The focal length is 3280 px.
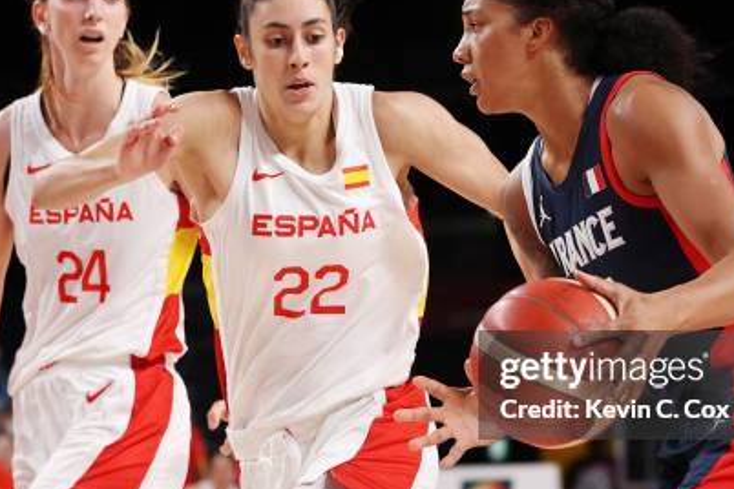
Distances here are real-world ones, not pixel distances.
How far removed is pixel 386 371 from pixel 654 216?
5.44ft

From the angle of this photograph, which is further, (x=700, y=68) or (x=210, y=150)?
(x=210, y=150)

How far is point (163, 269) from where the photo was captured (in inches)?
365

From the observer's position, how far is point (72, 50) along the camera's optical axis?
9.43 meters

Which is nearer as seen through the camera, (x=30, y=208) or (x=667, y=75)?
(x=667, y=75)

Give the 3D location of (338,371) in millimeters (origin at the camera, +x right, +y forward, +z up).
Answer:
(-68, 7870, -305)

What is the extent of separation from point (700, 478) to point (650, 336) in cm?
46

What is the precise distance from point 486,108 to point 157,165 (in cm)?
103

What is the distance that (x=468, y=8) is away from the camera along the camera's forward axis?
7.20 m

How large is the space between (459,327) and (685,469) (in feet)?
71.3

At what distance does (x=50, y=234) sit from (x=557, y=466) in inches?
496

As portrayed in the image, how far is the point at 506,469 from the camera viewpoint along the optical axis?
20.8 metres

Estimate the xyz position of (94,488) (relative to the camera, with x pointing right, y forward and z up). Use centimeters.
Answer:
(-71, 850, -63)

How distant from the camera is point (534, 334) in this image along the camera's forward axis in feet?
20.0

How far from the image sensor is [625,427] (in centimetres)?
655

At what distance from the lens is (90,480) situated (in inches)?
335

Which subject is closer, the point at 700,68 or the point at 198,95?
the point at 700,68

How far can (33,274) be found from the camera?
9.23 m

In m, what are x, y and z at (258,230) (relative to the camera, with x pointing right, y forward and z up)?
(-0.26, 7.93, 0.03)

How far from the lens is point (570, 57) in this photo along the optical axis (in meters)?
6.96

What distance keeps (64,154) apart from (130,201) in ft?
0.92
